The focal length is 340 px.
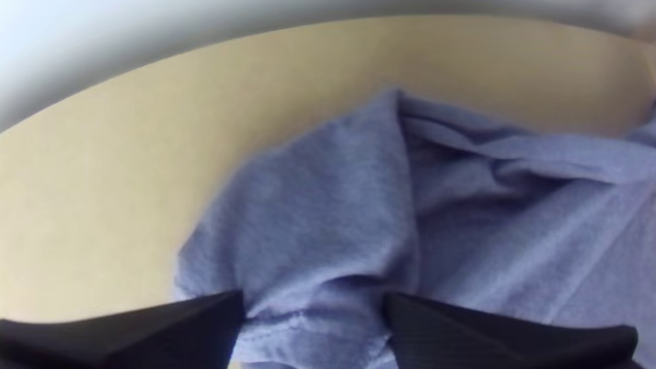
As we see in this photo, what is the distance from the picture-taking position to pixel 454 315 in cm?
6.9

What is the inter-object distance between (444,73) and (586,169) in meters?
0.101

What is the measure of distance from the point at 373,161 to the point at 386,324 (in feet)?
0.198

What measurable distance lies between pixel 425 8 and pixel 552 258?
0.332m

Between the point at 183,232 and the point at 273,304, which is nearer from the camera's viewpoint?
the point at 273,304

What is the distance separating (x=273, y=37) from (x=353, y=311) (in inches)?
6.10

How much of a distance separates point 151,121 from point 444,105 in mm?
148

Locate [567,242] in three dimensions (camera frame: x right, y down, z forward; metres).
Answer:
(0.116, 0.025, 0.130)

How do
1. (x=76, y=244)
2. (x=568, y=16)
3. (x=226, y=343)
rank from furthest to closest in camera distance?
(x=568, y=16) → (x=76, y=244) → (x=226, y=343)

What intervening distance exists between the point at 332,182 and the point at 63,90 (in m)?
0.323

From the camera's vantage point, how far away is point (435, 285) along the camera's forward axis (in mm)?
129

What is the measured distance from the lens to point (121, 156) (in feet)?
0.481

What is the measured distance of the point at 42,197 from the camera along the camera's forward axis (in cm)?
13.3

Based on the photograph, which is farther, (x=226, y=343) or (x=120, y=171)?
(x=120, y=171)

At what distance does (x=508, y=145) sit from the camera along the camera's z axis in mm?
146

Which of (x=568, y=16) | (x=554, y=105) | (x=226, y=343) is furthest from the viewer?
(x=568, y=16)

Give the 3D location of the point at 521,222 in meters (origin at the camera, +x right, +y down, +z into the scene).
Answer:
(0.089, 0.016, 0.135)

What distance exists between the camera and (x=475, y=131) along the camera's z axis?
153mm

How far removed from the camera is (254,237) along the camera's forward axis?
4.80 inches

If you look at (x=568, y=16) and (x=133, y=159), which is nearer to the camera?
(x=133, y=159)

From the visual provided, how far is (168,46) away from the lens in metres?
0.283

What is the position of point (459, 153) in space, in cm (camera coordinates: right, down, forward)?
(6.3, -1.6, 15.3)

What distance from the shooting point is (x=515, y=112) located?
0.191 metres
